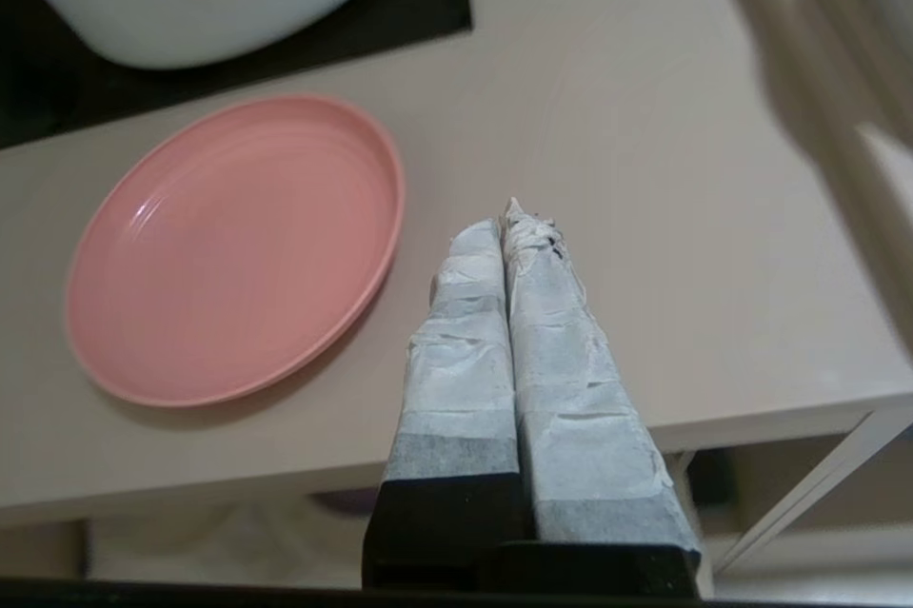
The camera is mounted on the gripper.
Would you mind estimating how wide the plate is? In cm, please. Digits only.
Answer: 19
distance camera the counter
In cm, please. Digits only.
Answer: 30
Distance from the counter to the plate? In cm, please. Digits only.
Answer: 23
